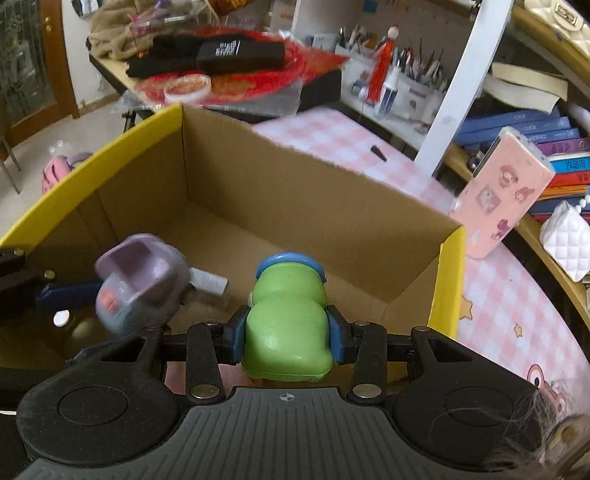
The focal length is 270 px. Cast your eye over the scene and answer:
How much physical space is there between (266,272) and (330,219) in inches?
3.08

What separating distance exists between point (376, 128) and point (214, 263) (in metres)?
0.440

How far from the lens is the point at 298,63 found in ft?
1.399

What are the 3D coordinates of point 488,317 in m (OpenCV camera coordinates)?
(0.241, 0.085, 0.254)

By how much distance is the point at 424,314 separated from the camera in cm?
15.0

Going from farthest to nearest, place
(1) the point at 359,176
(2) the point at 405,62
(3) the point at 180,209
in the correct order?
(2) the point at 405,62 > (3) the point at 180,209 > (1) the point at 359,176

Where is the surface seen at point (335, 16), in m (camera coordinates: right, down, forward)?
(0.124, -0.575, 0.505)

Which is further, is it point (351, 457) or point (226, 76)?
point (226, 76)

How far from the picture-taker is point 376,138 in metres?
0.432

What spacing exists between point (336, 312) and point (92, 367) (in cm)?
10.2

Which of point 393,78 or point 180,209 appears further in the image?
point 393,78

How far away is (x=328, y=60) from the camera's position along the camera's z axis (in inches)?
17.54

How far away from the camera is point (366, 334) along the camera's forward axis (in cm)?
8.9

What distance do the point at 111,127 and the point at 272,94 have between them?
5.884 ft

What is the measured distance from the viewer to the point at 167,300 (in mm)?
135

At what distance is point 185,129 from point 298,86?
26.7cm

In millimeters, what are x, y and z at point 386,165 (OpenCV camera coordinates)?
(153, -123, 388)

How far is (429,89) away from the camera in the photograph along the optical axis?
0.453 m

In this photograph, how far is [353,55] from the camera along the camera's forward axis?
0.506 meters

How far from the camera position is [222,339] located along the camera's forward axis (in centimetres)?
9.6

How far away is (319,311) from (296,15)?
2.137 ft

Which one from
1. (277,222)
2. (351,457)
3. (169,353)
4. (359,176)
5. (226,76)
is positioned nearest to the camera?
(351,457)

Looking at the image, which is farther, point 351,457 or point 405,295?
point 405,295
